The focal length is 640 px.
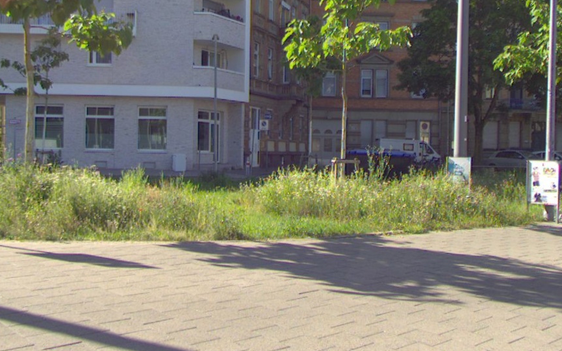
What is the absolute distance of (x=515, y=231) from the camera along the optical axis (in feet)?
37.7

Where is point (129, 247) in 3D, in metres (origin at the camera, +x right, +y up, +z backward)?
(-1.89, -0.86, -7.93)

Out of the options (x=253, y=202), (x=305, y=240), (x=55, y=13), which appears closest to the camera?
(x=305, y=240)

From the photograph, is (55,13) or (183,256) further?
(55,13)

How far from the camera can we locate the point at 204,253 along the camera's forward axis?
26.0 ft

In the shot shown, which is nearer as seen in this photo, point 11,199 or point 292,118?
point 11,199

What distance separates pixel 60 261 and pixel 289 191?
7.18 metres

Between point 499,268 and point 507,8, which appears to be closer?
point 499,268

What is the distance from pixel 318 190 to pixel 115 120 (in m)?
23.2

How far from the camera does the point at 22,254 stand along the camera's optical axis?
7204mm

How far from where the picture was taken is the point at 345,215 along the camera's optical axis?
1179cm

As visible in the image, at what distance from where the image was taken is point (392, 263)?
787 centimetres

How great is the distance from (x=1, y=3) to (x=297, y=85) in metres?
34.4

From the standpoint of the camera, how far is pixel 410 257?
8.48m

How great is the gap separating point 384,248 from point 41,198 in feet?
18.6

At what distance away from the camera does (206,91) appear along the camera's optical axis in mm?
33723

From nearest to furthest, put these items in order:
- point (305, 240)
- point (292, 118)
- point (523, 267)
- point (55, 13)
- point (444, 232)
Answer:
point (523, 267) → point (305, 240) → point (55, 13) → point (444, 232) → point (292, 118)

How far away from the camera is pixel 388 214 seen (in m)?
11.9

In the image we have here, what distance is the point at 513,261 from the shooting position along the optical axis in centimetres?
859

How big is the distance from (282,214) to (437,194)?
131 inches

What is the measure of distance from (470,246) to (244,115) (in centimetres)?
2841

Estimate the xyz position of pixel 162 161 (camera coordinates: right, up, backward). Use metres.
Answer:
(-6.39, 0.70, -34.15)

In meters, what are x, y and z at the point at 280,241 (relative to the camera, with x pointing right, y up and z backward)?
(-0.02, -0.88, -9.03)
